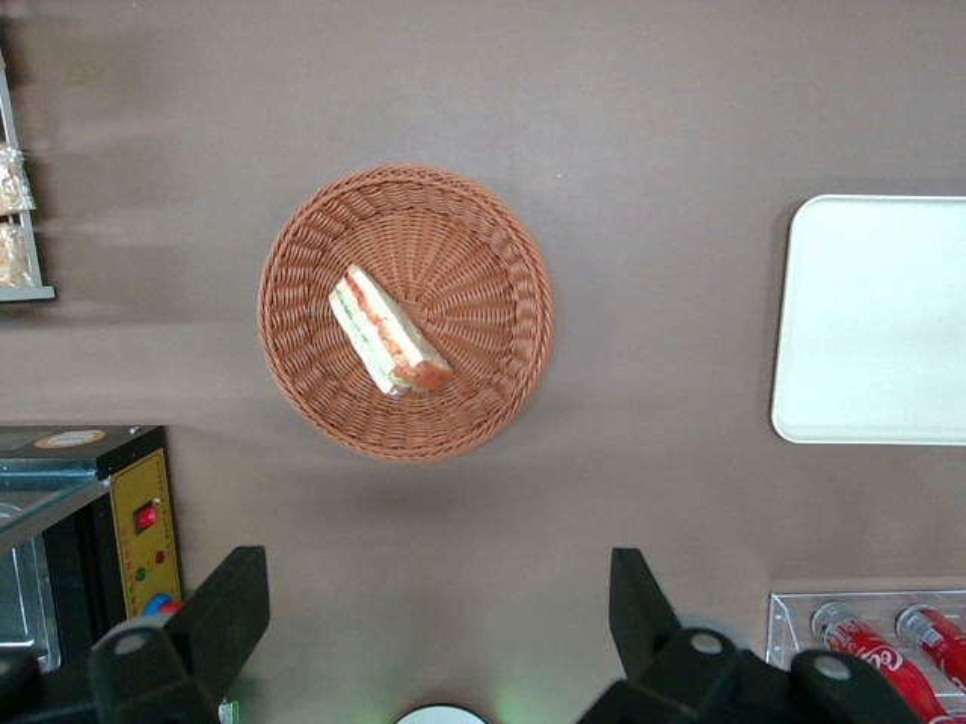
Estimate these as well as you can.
the sandwich seen at (385,331) left or right of hand: left
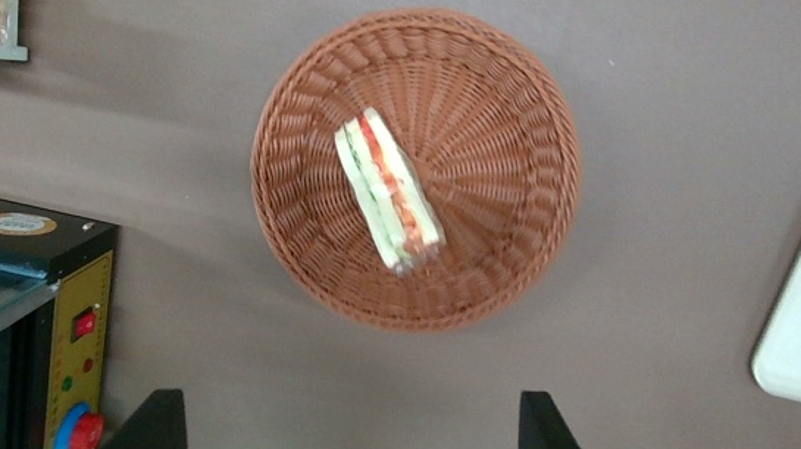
the basket seen at (513,151) left or right of hand: right
